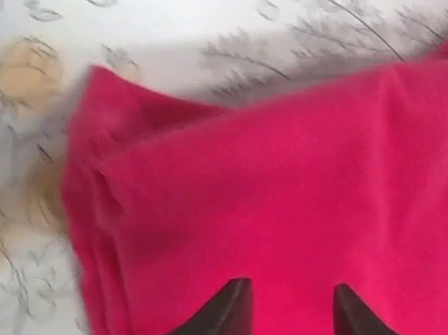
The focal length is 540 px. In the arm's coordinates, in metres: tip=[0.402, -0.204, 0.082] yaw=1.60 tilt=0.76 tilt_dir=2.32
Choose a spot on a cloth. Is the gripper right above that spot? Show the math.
Cloth: at (388, 181)
Spot straight below the gripper: (218, 243)
Error right in the image: about 0.072 m
Error up in the image: about 0.010 m
Image right, in the arm's axes = (cos(yaw), sin(yaw)) = (cos(1.60), sin(1.60)) = (-0.029, 1.000)
Image up, in the arm's axes = (-sin(yaw), cos(yaw)) = (-1.000, -0.029)
Move = error right * image right + error up * image up = 0.072 * (-0.029, 1.000) + 0.010 * (-1.000, -0.029) = (-0.012, 0.072) m
New position = tip + move = (0.402, -0.204) + (-0.012, 0.072) = (0.390, -0.132) m
Length of the move = sqrt((-0.012)^2 + 0.072^2) = 0.073 m
Lined up (within 0.02 m)? 0.073 >= 0.02, so no
